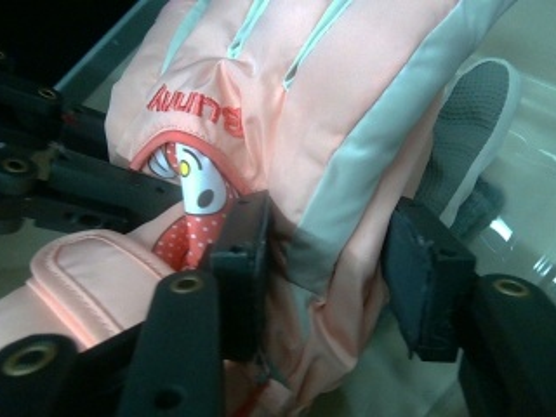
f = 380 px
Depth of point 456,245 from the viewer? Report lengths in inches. approx. 2.8in
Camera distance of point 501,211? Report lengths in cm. approx. 15.8cm
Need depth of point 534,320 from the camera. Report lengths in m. approx. 0.059m
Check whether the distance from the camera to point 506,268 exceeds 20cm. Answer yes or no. no
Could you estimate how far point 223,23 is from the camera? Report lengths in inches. approx. 4.0in
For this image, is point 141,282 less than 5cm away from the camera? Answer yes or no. no
